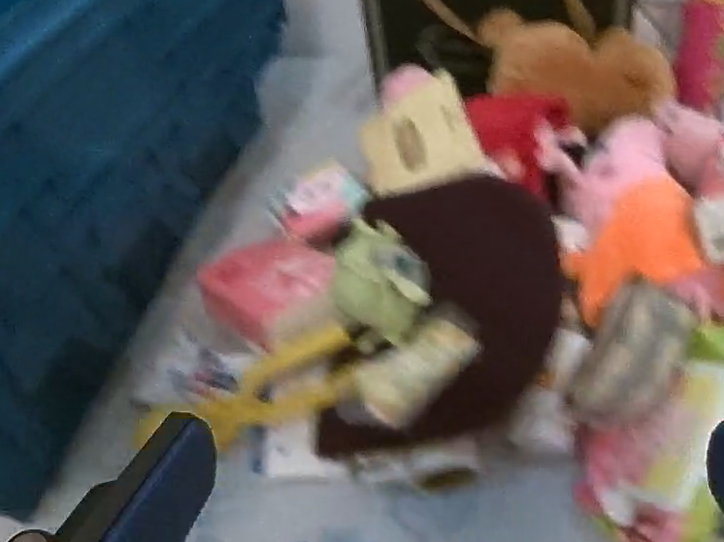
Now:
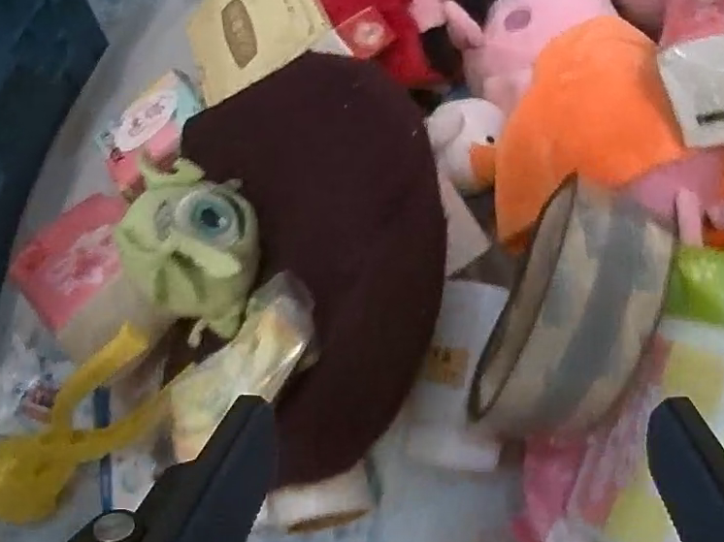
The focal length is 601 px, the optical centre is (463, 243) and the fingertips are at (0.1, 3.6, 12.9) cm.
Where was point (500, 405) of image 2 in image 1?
[585, 396]
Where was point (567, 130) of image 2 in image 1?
[632, 246]
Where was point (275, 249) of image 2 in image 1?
[444, 294]
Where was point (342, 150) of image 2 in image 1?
[503, 237]
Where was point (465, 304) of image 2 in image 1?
[559, 346]
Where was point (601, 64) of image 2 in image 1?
[657, 208]
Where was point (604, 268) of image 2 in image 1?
[654, 324]
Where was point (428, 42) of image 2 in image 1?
[548, 178]
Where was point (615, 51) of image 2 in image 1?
[666, 200]
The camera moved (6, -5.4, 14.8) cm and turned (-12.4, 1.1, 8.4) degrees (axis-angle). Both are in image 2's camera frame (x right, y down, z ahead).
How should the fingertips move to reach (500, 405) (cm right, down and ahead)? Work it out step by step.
Match in image 1: (585, 396)
Lens distortion: small
With the camera's turn undone = (585, 396) rotated by (12.4, -1.1, -8.4) degrees = (581, 245)
Disparity in y = 245 − 405 = -160 px
Pixels from centre = 245 − 243 = 2 px
Depth = (focal length × move down − pixels from centre × move ahead) ÷ disparity = (601 × (-5.4) − 2 × 14.8) ÷ (-160) = (-3245.4 − 29.6) ÷ (-160) = -3275 ÷ (-160) = 20.5 cm
Right of the camera ≈ 1.3 cm
Down from the camera ≈ 5.7 cm
Offset = (right, down, depth) − fingertips = (1.3, 5.7, 20.5) − (0.1, 3.6, 12.9) = (1.2, 2.1, 7.6) cm
Is that point where the fingertips would close? no
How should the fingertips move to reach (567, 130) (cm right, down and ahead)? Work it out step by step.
Match in image 1: (632, 246)
Lens distortion: too large to triangulate
Depth ≈ 26.5 cm
Right of the camera ≈ 4.7 cm
Down from the camera ≈ -5.1 cm
Offset = (right, down, depth) − fingertips = (4.7, -5.1, 26.5) − (0.1, 3.6, 12.9) = (4.6, -8.7, 13.6) cm
Is that point where the fingertips would close? no
